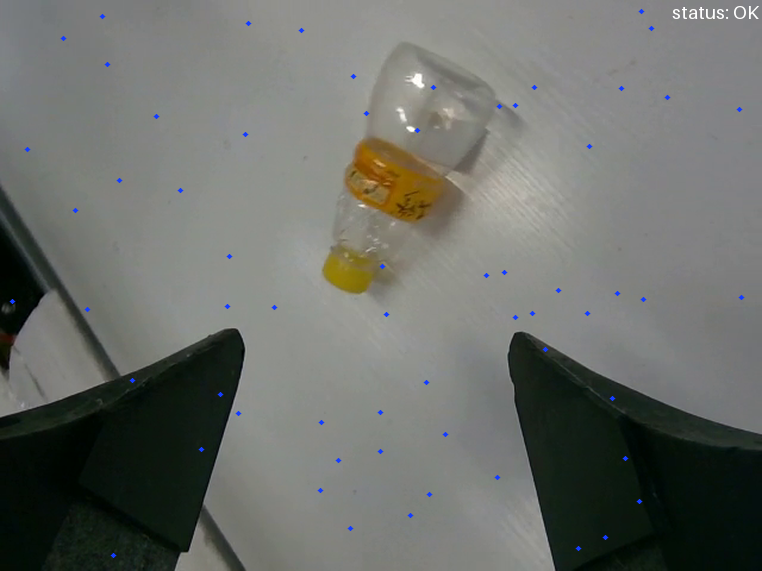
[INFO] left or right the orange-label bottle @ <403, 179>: right
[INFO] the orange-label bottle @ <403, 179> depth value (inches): 10
